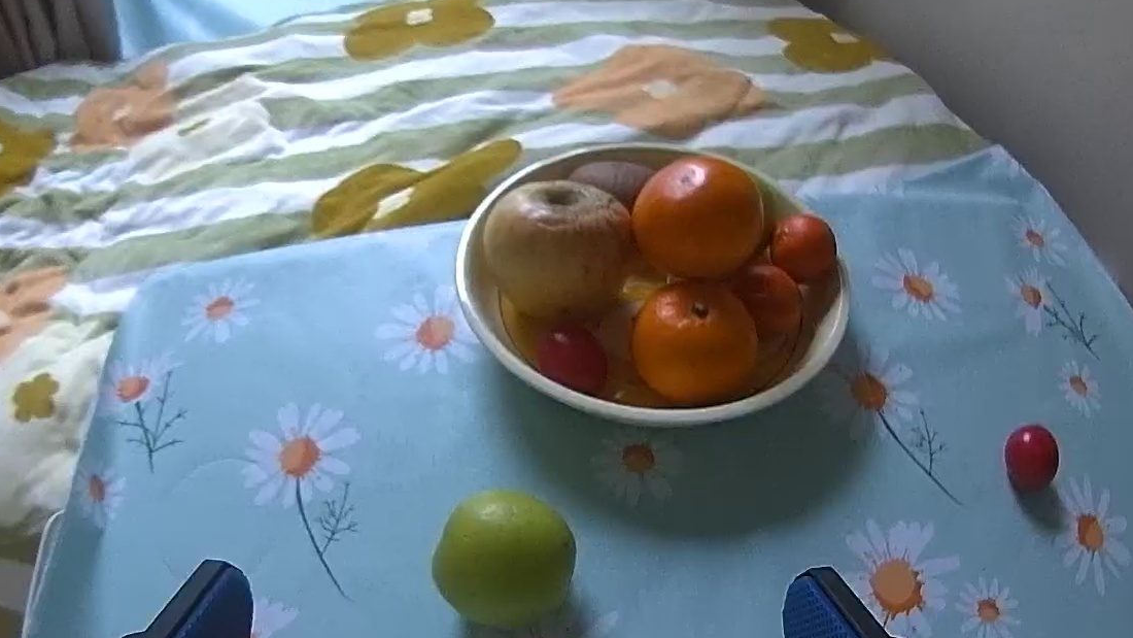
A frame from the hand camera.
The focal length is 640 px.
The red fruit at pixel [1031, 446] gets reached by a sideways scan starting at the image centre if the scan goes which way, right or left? Right
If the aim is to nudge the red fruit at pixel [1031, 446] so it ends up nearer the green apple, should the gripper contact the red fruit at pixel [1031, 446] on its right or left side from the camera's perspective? Right
